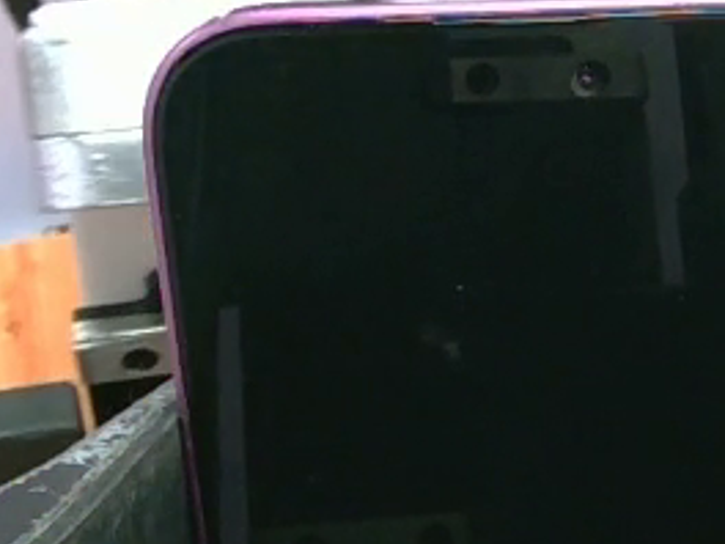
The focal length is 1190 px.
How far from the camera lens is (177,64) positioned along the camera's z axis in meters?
0.115

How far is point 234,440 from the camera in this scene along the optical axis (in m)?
0.125

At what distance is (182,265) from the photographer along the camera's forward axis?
0.121 metres

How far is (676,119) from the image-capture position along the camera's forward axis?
0.112m

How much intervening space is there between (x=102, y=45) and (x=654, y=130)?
7.4 cm

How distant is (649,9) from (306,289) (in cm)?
4.3

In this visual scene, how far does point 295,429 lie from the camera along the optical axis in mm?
125

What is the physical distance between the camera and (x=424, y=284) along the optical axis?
11.9cm

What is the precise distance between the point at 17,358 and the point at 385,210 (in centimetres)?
61.6

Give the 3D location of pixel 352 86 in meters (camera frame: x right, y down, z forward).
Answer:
(-0.001, -0.018, 0.114)

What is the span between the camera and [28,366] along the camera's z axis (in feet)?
2.286

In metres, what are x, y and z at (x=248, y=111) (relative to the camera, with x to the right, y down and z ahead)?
(-0.010, -0.015, 0.116)

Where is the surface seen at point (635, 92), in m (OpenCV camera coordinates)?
(0.026, -0.017, 0.112)

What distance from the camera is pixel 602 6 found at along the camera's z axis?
11.1 centimetres

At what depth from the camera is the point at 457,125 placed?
11.4 cm
